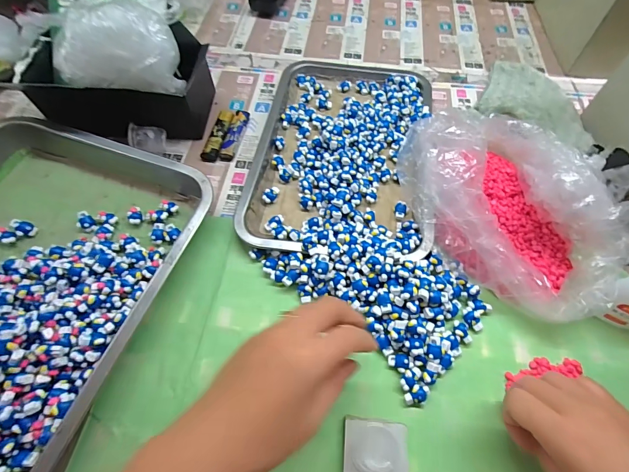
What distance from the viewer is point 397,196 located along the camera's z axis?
0.395 meters

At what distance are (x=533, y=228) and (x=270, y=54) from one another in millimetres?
453

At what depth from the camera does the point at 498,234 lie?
31.4 centimetres

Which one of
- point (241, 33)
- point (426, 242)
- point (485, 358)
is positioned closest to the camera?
point (485, 358)

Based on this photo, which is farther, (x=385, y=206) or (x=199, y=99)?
(x=199, y=99)

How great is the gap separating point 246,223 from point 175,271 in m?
0.083

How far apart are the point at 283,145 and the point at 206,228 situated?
0.139 m

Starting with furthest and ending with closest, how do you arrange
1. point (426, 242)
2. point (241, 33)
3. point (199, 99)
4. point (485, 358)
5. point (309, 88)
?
point (241, 33) > point (309, 88) > point (199, 99) > point (426, 242) > point (485, 358)

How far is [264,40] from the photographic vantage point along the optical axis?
55.9cm

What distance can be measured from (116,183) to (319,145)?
23.6 centimetres

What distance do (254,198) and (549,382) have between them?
318 millimetres

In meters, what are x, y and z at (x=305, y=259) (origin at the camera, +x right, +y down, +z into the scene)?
(-0.007, 0.023, 0.337)

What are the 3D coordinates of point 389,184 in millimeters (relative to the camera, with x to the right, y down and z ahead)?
(91, -62, 404)

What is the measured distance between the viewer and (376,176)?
1.311ft

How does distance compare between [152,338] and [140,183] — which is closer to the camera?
[152,338]

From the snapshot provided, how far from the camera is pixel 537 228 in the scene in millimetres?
344

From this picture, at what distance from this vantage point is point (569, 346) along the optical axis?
305 millimetres

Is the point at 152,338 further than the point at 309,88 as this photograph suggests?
No

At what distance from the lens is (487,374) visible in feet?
0.978

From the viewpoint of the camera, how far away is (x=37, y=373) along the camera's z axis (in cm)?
29.1

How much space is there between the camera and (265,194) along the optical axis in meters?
0.389

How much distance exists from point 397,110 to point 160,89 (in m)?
0.286

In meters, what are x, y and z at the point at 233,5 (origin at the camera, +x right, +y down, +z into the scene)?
(-0.141, -0.408, 0.605)
